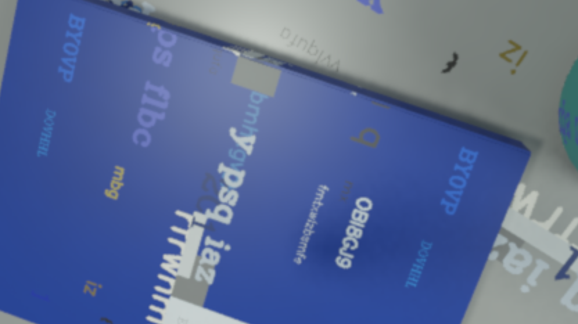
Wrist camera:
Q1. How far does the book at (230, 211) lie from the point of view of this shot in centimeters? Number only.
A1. 25.0

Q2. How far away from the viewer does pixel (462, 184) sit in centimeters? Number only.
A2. 23.1

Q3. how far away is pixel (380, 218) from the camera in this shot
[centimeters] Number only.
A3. 24.0

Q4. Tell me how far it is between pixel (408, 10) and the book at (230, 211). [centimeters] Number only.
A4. 10.4

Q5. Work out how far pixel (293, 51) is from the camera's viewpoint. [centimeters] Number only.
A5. 25.6

